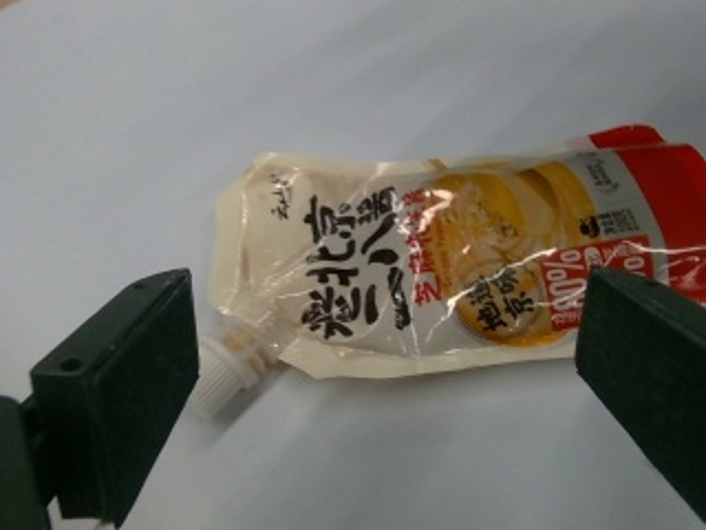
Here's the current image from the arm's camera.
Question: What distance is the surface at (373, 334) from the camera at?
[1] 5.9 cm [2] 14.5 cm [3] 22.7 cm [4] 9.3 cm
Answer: 2

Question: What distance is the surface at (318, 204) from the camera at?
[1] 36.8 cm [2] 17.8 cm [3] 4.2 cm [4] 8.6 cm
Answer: 2

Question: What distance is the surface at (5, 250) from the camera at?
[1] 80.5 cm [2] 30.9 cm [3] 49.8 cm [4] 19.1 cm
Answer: 4

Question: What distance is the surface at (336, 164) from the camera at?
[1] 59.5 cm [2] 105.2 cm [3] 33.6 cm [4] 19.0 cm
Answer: 4

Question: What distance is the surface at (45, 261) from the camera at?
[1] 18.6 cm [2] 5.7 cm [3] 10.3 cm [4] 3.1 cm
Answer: 1

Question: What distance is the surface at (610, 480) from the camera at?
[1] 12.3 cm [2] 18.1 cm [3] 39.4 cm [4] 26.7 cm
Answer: 1

